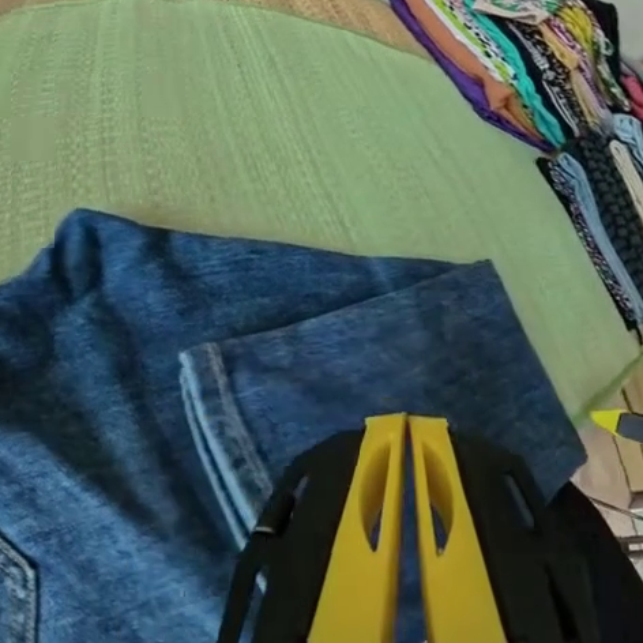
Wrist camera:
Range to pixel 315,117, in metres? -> 0.577 m
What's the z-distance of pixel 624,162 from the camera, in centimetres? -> 78.8 cm
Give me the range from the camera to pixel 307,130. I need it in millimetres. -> 553 mm
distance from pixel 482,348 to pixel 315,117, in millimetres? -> 429 mm
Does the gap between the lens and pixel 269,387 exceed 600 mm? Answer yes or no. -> No
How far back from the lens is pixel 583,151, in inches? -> 34.6 in
